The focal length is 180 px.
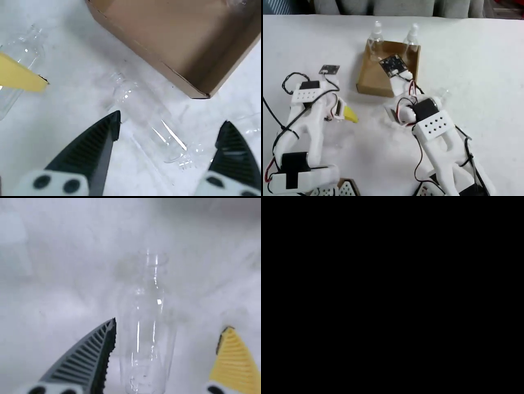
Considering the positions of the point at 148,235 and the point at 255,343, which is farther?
the point at 255,343

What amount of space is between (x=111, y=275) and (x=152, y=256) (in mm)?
34

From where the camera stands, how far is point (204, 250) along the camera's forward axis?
130 mm

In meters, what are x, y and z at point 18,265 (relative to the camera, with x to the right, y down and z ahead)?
(-0.084, -0.023, 0.139)

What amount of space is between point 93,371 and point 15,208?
115 millimetres

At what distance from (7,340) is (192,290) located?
0.558 ft

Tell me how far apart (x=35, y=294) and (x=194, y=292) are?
4.99 inches

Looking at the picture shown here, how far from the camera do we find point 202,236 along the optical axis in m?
0.126

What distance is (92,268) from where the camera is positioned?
0.138m

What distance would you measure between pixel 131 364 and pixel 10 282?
0.416 feet

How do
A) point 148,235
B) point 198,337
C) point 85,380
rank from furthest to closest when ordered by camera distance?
point 198,337 > point 148,235 > point 85,380

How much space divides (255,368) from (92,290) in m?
0.114

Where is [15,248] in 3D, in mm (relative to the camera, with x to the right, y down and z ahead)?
(-83, -34, 133)

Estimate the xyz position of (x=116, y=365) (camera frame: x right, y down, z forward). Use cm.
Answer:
(-1.5, 6.8, 18.1)

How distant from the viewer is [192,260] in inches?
5.25

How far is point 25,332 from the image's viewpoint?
165 mm

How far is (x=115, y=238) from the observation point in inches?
5.06

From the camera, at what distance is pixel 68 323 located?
0.160 meters

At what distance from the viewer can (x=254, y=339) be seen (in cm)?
16.3

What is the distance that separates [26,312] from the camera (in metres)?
0.156

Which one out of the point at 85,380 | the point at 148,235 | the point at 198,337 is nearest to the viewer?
the point at 85,380
